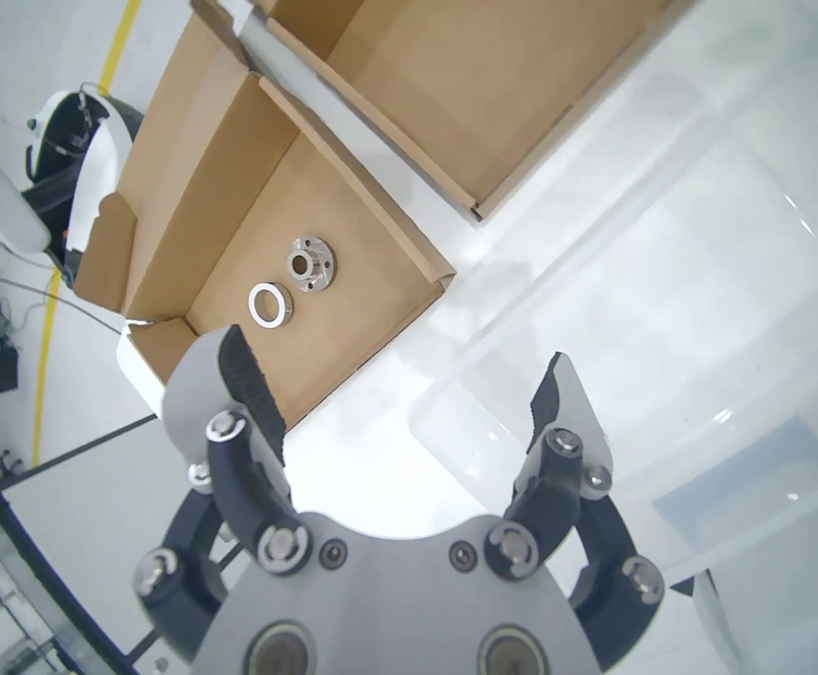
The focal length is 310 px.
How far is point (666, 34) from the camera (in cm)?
18.0
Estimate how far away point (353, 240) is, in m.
0.294
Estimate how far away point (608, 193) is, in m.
0.219
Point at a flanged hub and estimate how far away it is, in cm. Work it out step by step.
Location: (310, 263)
Endpoints: (304, 236), (318, 291)
Size in the image = sqrt((318 - 304)**2 + (291 - 236)**2) = 57 px
Actual size ~ 5.7 cm
Distance = focal length * actual size / size in the image = 310 * 5.7 / 57 = 31.0 cm
